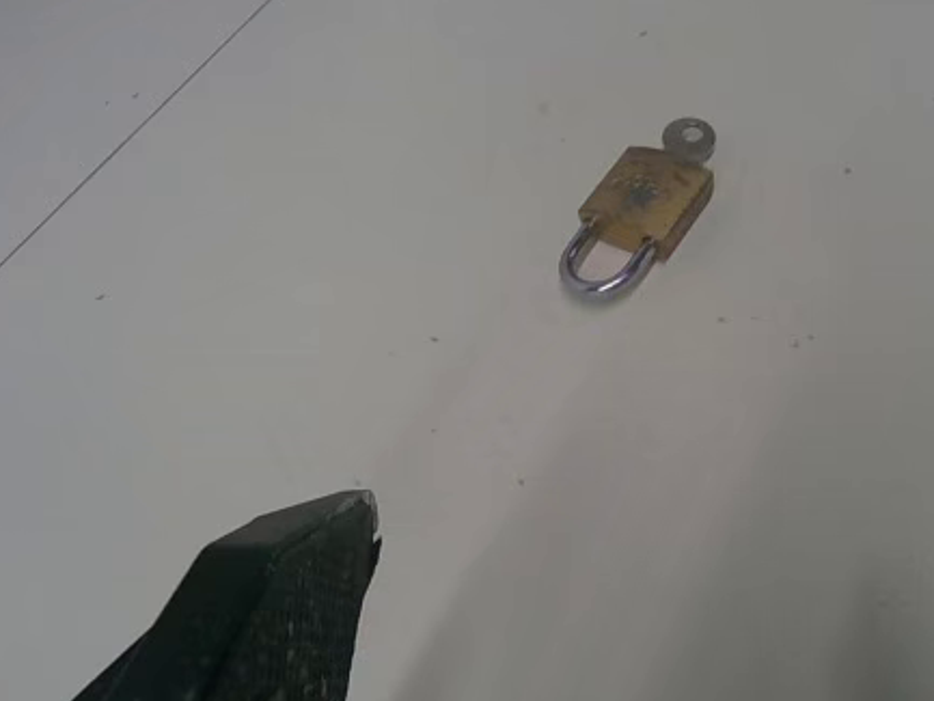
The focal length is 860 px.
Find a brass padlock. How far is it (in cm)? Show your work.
Location: (650, 199)
Edges: (602, 179), (681, 240)
Apparent span = sqrt((681 - 602)^2 + (240 - 179)^2) = 100 px
Actual span ≈ 2.3 cm
Depth = focal length * actual span / apparent span = 860 * 2.3 / 100 = 19.8 cm
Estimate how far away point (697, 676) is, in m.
0.14
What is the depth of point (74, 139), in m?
0.26
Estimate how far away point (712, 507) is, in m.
0.16
